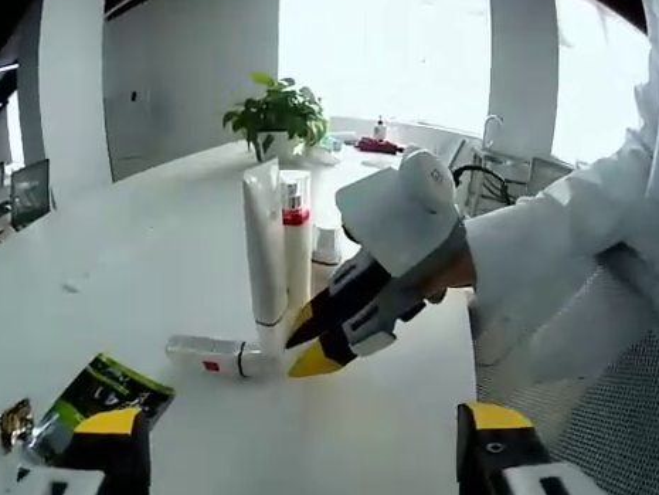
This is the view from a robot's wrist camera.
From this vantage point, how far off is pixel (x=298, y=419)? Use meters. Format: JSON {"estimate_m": 0.230}
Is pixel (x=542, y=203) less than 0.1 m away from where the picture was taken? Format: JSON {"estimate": false}
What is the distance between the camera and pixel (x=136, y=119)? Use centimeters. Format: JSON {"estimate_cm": 269.1}
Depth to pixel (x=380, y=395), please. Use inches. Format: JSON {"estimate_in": 10.2}
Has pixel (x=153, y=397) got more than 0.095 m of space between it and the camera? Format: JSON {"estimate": true}
